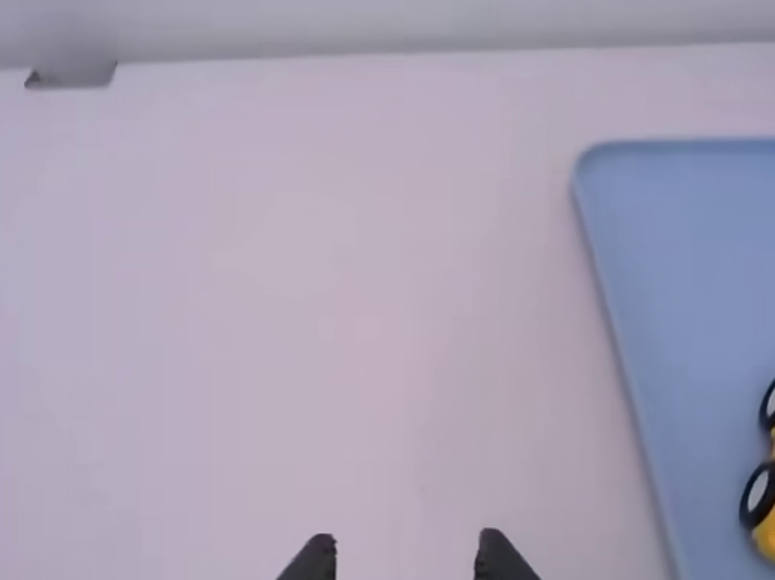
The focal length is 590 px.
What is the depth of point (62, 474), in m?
0.261
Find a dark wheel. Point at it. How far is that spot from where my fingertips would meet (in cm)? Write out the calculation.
Where the fingertips would meet: at (409, 564), depth ≈ 9.5 cm
Dark wheel: at (765, 484), depth ≈ 22.7 cm
Forward = object depth - fingertip depth = 22.7 - 9.5 = 13.2 cm
Right of the fingertips ≈ 14.0 cm
Down from the fingertips ≈ 1.8 cm
Distance = √(forward² + right² + down²) = √(13.2² + 14.0² + 1.8²) = 19.3 cm
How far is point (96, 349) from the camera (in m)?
0.300
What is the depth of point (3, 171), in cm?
38.6
